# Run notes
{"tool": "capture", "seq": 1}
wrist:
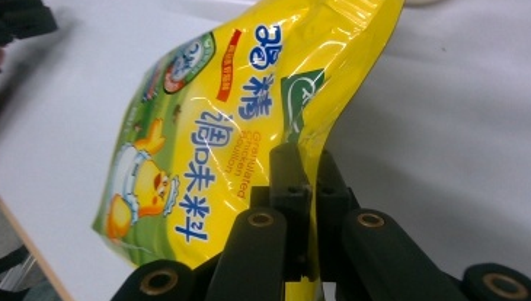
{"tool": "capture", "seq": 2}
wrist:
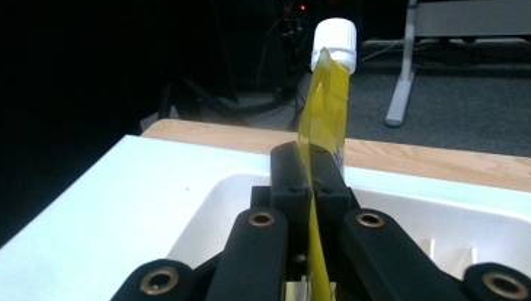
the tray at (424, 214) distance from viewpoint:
0.22 m.
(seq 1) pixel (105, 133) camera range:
0.26 m.
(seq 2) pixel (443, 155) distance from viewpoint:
0.40 m.
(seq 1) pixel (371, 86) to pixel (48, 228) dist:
0.26 m.
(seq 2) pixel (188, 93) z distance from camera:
1.45 m.
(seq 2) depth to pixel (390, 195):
0.23 m.
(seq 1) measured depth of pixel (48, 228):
0.25 m.
